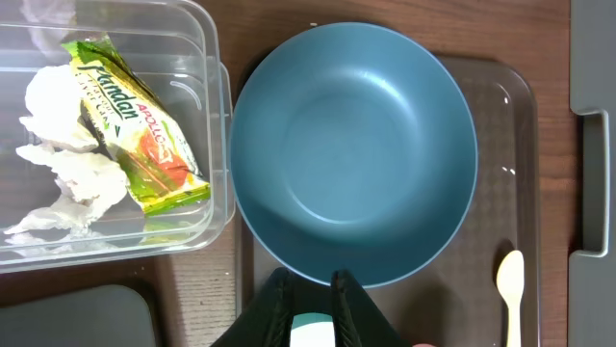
From where this photo was taken, how far away is pixel [293, 136]?
Answer: Along the camera's viewing axis, pixel [293, 136] is 273 mm out.
Check whether the distance from the camera to pixel [102, 93] is below 100 mm. (Y/N)
Answer: N
What depth would a depth sensor at the camera report for pixel [369, 265]?
Answer: From the viewpoint of this photo, pixel [369, 265] is 253 mm away.
